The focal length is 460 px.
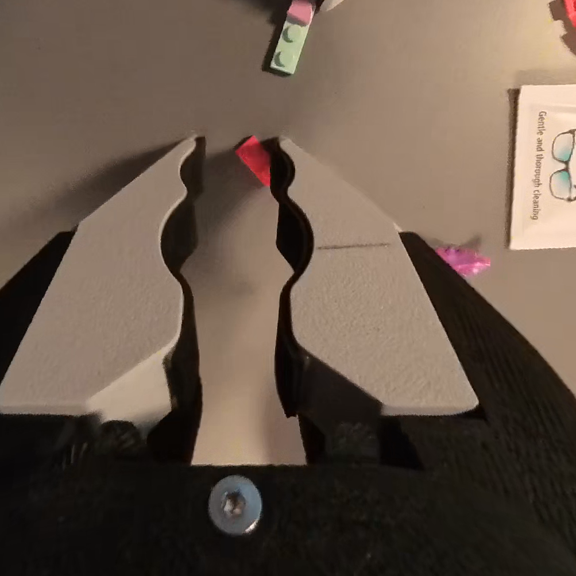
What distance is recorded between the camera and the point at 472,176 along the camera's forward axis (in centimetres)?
16.0

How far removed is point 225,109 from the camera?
0.144 m

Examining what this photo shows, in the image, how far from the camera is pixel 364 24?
5.45 inches

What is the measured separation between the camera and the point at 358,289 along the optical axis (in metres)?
0.086

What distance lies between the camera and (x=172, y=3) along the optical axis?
0.130m

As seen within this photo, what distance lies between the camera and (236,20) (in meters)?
0.134

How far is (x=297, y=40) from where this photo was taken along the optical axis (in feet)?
0.441

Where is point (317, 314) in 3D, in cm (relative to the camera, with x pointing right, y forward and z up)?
(0.4, 8.1, -0.4)

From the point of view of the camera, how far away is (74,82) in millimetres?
136

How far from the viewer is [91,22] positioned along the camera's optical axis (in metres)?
0.130
